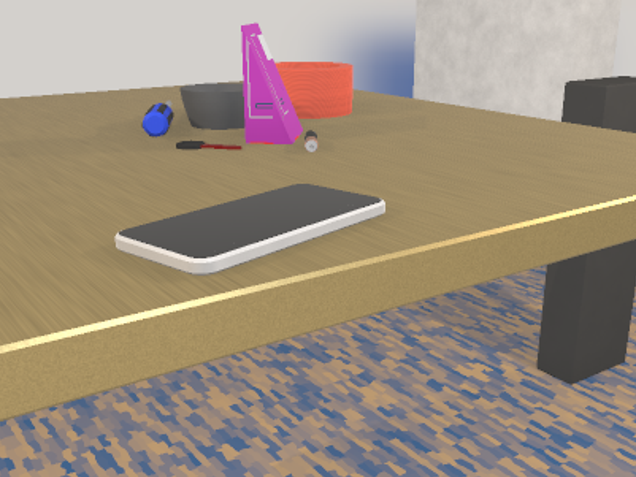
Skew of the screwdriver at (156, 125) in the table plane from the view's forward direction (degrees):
5 degrees
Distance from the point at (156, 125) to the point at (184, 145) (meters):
0.06 meters
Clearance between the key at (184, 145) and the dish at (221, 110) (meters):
0.07 meters
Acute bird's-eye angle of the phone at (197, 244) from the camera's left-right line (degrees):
49 degrees
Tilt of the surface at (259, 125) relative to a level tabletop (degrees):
90 degrees
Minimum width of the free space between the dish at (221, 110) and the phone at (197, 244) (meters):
0.26 meters
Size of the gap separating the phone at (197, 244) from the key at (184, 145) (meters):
0.16 meters
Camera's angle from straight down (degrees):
73 degrees
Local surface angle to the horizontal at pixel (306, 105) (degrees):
90 degrees
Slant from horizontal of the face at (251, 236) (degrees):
2 degrees
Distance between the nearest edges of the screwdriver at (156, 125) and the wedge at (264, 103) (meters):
0.07 meters
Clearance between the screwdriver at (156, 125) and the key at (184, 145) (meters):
0.04 meters
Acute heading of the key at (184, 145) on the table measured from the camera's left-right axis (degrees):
18 degrees
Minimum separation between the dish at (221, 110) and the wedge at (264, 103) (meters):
0.01 meters
